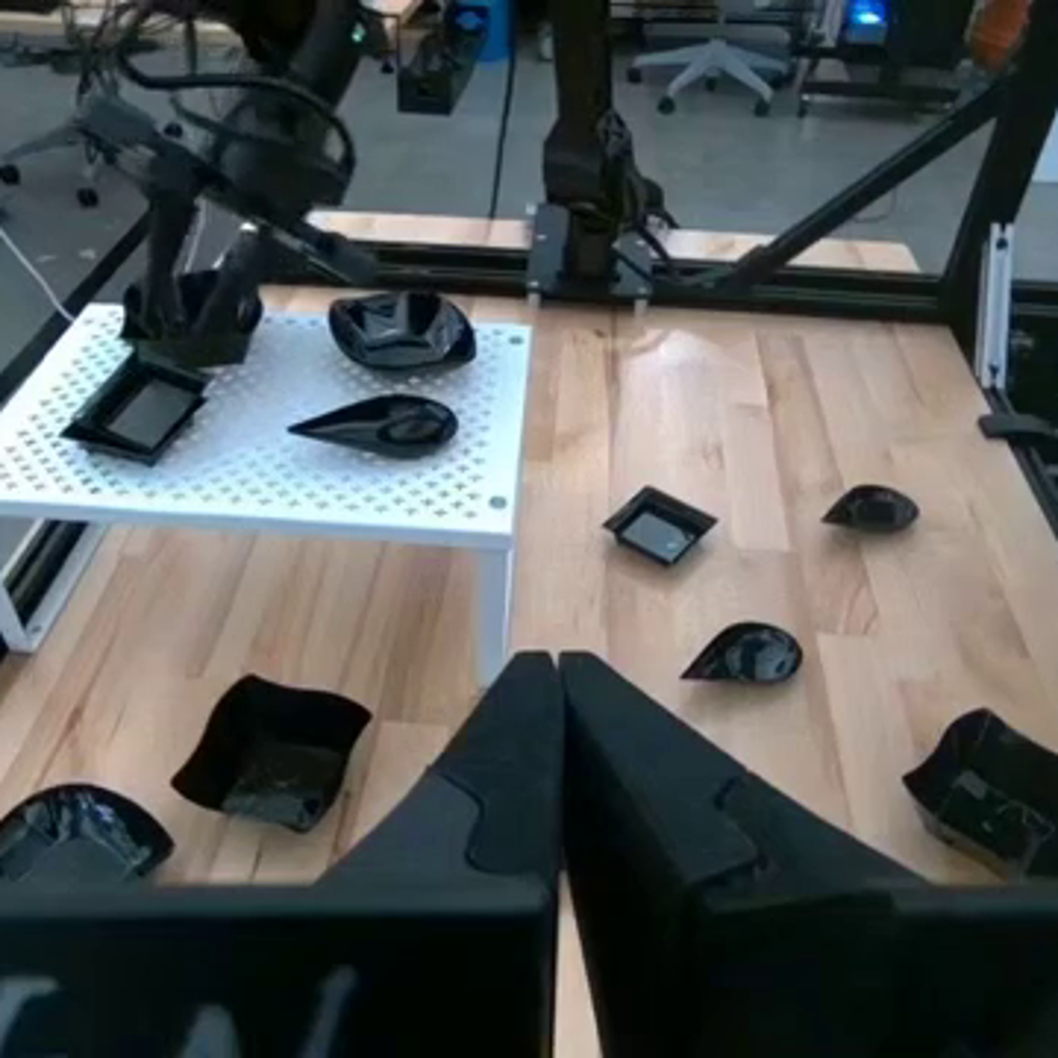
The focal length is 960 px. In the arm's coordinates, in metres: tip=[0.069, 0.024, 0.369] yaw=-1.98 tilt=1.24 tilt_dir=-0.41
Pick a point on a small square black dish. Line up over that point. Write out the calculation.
Small square black dish: at (263, 774)
Spot straight below the gripper: below the picture
Offset right in the picture: about -0.124 m
Offset up in the picture: about 0.251 m
Picture right, in the arm's axes = (cos(yaw), sin(yaw)) = (cos(-1.98), sin(-1.98)) = (-0.398, -0.917)
Picture up, in the arm's axes = (-sin(yaw), cos(yaw)) = (0.917, -0.398)
Move = offset right * picture right + offset up * picture up = -0.124 * (-0.398, -0.917) + 0.251 * (0.917, -0.398) = (0.280, 0.014) m
New position = tip + move = (0.069, 0.024) + (0.280, 0.014) = (0.349, 0.038) m
Length of the move = sqrt(0.280^2 + 0.014^2) = 0.280 m
Lined up before the move (within 0.02 m)? 0.280 >= 0.02, so no
